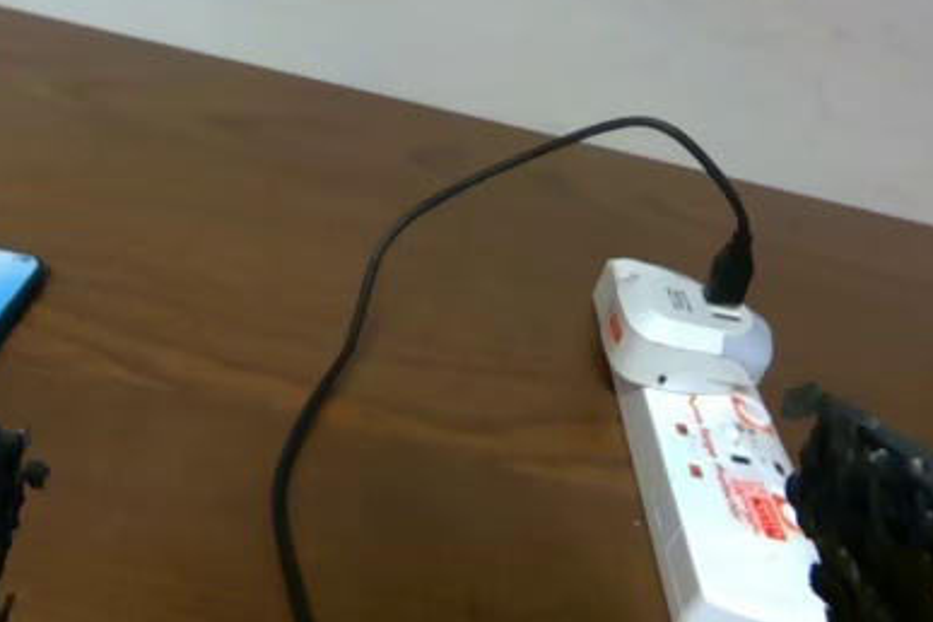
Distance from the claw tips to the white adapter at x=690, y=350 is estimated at 26 centimetres.
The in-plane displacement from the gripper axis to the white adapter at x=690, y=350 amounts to 12 centimetres to the right and 12 centimetres down.
